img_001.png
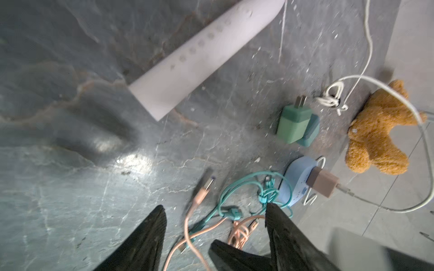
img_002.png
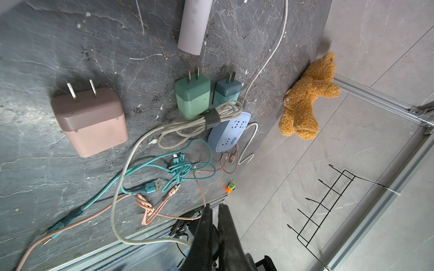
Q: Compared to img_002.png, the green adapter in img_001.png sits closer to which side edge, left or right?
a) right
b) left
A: a
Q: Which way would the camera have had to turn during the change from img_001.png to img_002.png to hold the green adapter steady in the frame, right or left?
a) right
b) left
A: b
